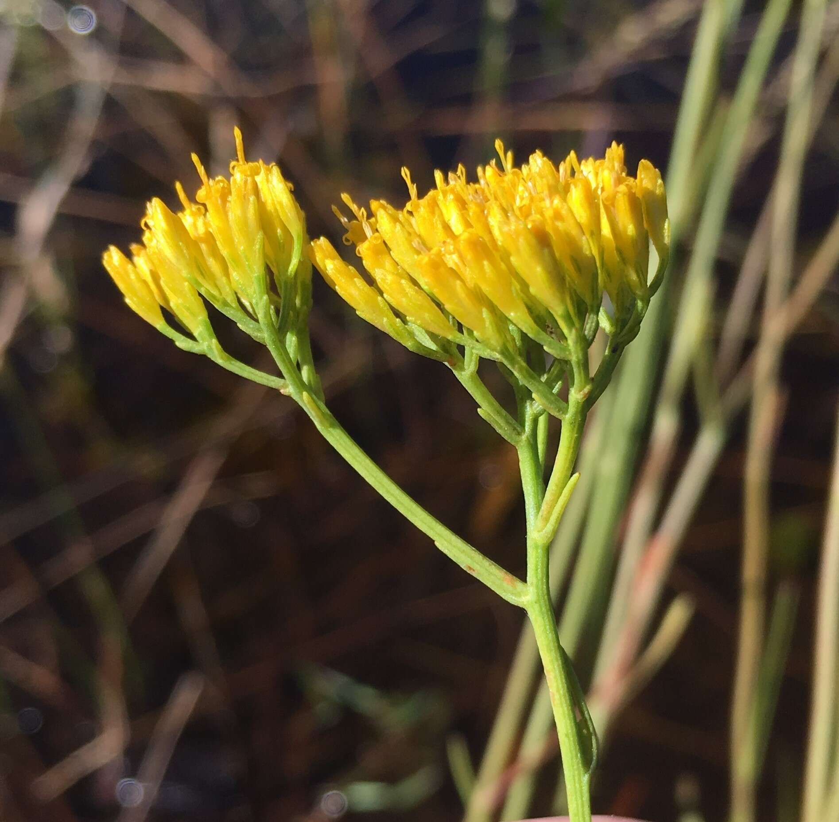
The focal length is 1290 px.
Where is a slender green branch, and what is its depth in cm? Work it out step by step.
Position in the image: (379, 477)
Endpoints: (256, 278), (520, 605)
Apparent size = sqrt((520 - 256)**2 + (605 - 278)**2) = 420 px
Real size ~ 2.8 cm
Depth = focal length * real size / apparent size = 1290 * 2.8 / 420 = 8.6 cm
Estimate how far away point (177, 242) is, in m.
0.097
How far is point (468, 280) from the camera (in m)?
0.087
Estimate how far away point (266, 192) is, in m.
0.098
